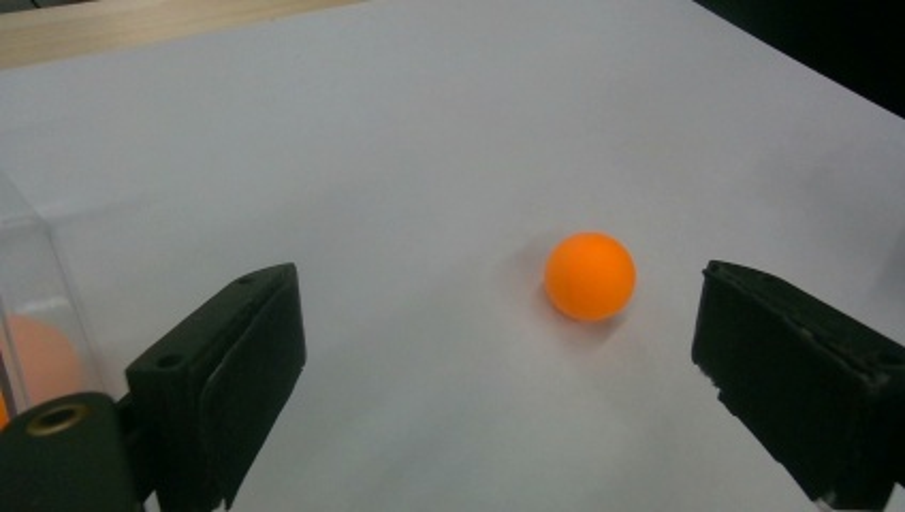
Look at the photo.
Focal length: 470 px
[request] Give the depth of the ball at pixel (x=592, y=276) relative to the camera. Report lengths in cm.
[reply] 19.6 centimetres
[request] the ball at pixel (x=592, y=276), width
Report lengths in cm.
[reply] 3.8 centimetres
